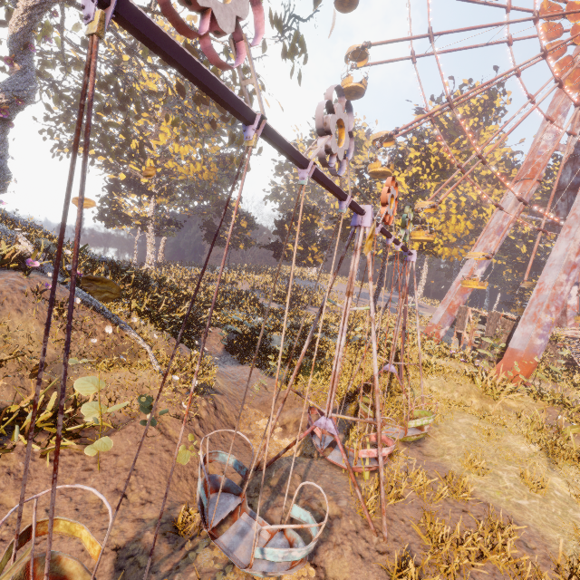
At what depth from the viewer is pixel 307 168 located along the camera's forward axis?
12.2ft

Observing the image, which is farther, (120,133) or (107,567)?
(120,133)

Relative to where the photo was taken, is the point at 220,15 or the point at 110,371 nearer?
the point at 220,15

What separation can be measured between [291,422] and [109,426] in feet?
17.7

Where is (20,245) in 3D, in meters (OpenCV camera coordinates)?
(-9.54, -1.59, 10.26)

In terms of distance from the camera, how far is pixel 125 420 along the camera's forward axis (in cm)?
716

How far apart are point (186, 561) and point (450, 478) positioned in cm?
632

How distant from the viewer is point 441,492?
659 cm

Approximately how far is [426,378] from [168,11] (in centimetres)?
1533

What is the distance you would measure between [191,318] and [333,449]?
1078 centimetres

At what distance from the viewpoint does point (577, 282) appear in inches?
1040

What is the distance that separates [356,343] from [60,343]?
15.9 m

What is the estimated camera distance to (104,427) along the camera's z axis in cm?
691

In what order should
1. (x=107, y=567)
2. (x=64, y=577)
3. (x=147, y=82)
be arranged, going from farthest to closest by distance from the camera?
1. (x=147, y=82)
2. (x=107, y=567)
3. (x=64, y=577)

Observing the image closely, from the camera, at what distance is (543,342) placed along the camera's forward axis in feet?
56.9

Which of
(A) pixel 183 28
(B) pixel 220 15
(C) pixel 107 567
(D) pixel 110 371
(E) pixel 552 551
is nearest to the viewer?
(A) pixel 183 28

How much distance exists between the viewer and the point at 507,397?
13.3 metres

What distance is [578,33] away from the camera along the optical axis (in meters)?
20.0

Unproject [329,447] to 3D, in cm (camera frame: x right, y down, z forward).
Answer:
(111, 444, 820)

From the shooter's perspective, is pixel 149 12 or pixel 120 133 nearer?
pixel 149 12

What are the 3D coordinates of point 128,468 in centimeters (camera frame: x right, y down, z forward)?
(-351, 388, 629)

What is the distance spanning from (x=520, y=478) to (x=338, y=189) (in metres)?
9.45

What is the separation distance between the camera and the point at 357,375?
15180 mm
